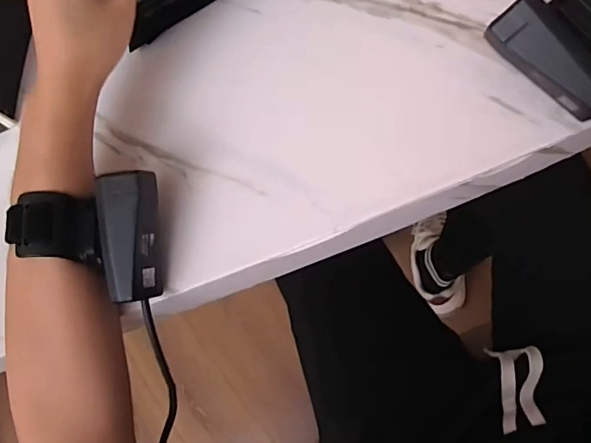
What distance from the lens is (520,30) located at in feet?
0.726

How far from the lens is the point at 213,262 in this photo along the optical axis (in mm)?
303

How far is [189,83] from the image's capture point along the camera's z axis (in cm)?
34.3

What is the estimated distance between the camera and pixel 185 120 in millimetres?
337

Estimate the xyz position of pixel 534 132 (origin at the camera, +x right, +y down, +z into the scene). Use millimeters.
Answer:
(122, -45, 251)

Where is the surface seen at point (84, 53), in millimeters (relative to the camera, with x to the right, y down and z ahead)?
(-126, -87, 278)

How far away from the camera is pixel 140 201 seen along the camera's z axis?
285mm

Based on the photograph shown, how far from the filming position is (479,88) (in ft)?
0.879

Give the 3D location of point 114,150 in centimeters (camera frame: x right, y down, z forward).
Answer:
(-13.0, -4.4, 35.8)

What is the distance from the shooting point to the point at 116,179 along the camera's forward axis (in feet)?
0.939

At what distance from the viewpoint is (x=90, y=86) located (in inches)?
11.47

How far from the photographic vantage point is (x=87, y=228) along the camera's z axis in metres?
0.288
